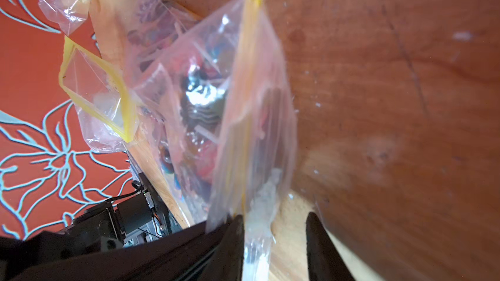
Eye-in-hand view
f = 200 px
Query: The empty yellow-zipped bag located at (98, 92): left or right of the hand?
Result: Left
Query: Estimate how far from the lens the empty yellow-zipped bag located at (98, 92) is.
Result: 29.5 cm
